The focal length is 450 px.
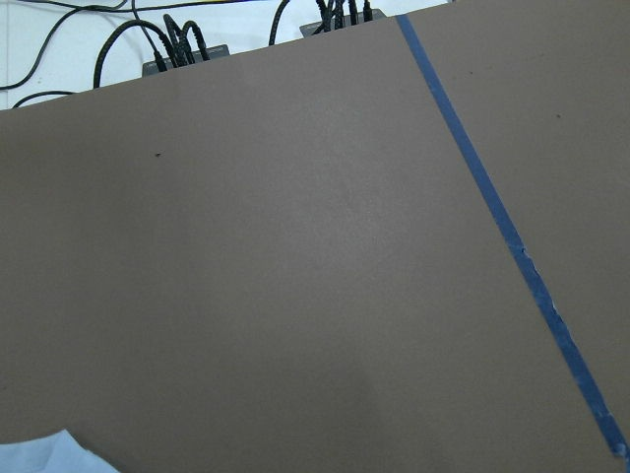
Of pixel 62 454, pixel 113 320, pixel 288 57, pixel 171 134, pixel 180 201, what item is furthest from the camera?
pixel 288 57

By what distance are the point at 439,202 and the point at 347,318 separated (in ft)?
0.34

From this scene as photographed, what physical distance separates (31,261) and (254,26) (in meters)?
0.37

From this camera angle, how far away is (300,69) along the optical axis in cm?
36.4

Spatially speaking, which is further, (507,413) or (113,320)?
(113,320)

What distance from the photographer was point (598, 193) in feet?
1.01

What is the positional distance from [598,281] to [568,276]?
18 millimetres

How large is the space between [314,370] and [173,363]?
0.08 metres

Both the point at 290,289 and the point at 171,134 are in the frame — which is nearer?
the point at 290,289

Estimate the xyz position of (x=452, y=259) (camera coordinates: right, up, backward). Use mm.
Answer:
(87, -16, -292)

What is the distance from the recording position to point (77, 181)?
0.33 metres

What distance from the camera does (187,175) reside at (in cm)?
32.6

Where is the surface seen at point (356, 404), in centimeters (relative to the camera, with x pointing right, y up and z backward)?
(2.3, -9.6, -25.8)

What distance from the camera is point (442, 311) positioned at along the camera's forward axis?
278 mm

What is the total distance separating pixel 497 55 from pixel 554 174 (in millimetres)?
114

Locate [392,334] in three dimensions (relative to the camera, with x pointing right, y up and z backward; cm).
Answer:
(4.6, -6.0, -27.4)

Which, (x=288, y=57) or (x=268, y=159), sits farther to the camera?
(x=288, y=57)

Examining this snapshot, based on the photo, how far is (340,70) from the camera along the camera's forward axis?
36.2 centimetres

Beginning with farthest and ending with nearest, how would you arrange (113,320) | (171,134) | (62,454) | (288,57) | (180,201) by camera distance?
(288,57), (171,134), (180,201), (113,320), (62,454)

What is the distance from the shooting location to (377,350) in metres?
0.27

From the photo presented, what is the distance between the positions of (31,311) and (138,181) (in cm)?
10.8

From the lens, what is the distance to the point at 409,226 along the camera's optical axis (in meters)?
0.30

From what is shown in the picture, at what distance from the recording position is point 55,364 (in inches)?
10.76
